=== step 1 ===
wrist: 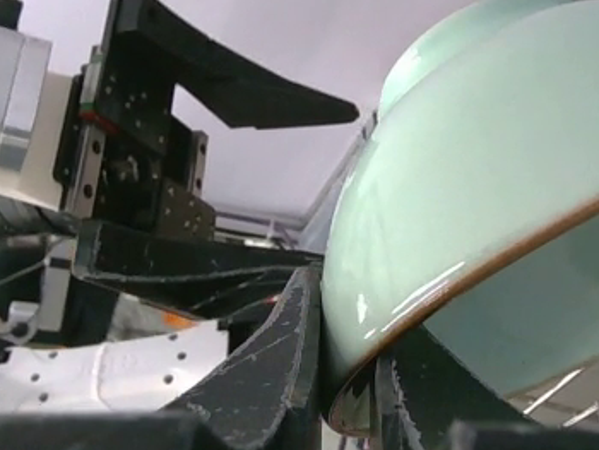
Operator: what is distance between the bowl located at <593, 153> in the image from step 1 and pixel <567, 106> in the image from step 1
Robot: Roughly 0.009 m
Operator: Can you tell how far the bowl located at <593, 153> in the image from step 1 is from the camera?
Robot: Roughly 0.080 m
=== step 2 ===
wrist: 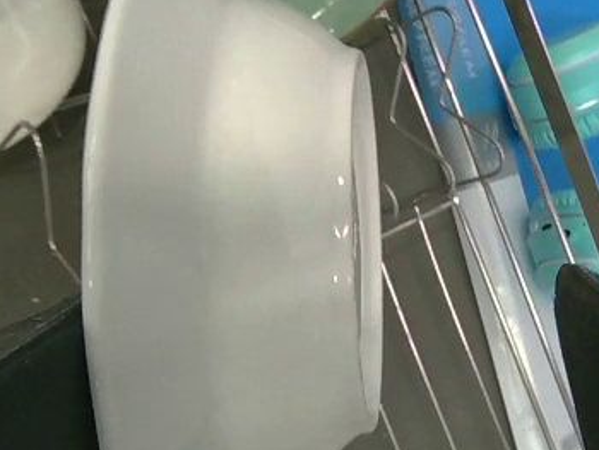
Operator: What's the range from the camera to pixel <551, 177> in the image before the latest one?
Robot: Roughly 0.082 m
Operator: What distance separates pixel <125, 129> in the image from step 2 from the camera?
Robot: Roughly 0.098 m
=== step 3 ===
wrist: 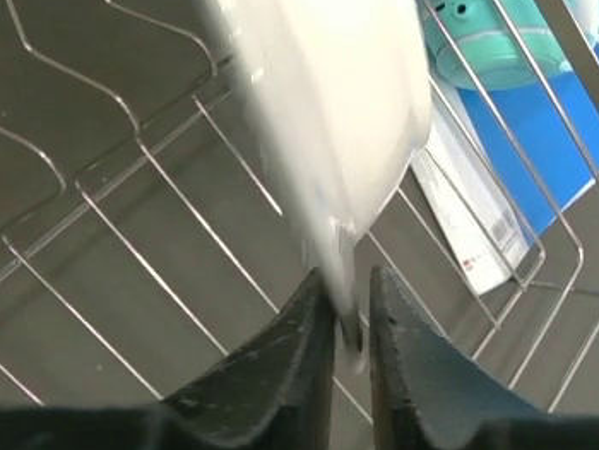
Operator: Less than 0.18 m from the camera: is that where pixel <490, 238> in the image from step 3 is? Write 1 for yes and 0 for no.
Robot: 0
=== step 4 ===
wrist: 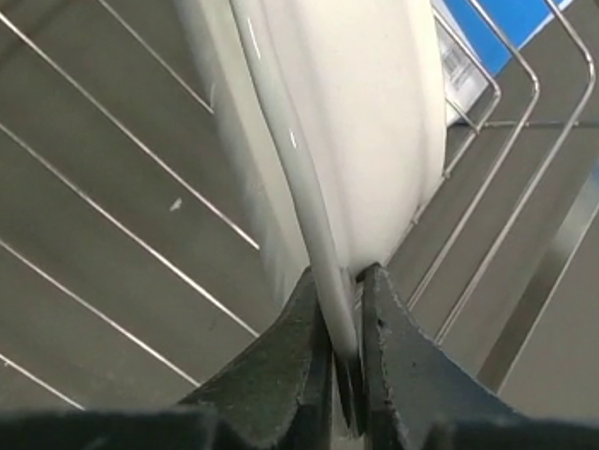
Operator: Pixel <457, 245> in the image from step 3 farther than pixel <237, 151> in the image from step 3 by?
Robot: Roughly 0.061 m
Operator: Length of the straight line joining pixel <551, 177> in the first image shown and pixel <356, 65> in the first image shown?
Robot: Roughly 0.643 m
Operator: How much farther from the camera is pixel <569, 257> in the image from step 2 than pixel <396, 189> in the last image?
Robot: 0.198 m
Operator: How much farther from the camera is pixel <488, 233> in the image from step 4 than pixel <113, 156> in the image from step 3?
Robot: 0.081 m
